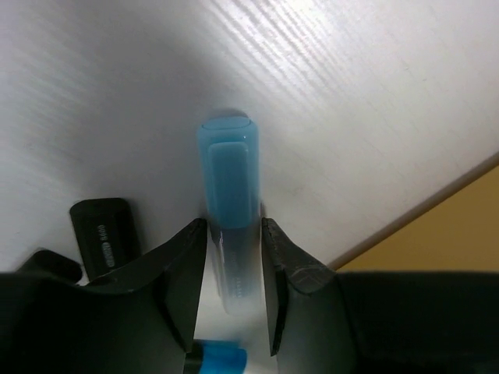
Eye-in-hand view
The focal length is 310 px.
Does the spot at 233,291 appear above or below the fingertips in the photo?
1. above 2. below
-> 2.
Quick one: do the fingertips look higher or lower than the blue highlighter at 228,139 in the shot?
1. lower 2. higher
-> 1.
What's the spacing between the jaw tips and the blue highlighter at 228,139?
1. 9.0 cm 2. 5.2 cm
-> 2.
